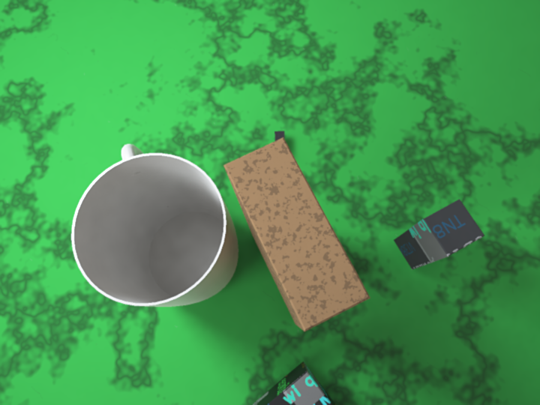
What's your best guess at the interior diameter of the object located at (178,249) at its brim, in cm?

Approximately 9.6cm

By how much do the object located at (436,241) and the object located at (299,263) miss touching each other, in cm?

Approximately 8.2cm

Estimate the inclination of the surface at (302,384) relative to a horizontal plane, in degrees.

Approximately 0°

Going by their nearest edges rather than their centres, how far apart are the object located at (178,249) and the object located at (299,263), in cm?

Approximately 0.9cm

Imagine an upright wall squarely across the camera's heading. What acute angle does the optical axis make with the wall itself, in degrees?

Approximately 15°

